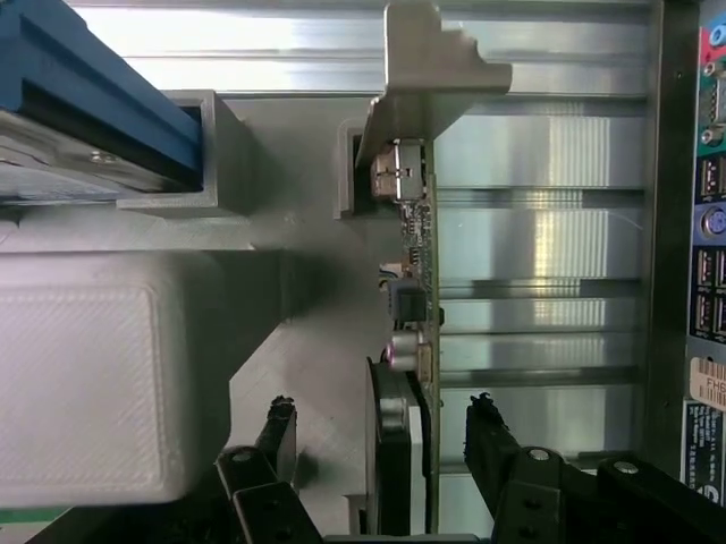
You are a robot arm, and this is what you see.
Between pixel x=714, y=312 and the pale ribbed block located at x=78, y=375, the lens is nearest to the pale ribbed block located at x=78, y=375.
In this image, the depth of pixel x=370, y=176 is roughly 14 centimeters.
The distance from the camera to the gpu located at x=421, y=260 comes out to 12 centimeters.
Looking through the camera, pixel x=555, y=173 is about 19 centimeters away.
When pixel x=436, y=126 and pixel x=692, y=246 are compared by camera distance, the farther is pixel x=692, y=246.
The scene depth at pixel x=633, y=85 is 19 centimeters.
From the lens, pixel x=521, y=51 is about 19 centimeters away.
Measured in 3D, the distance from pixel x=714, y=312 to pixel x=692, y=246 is 3 centimeters.
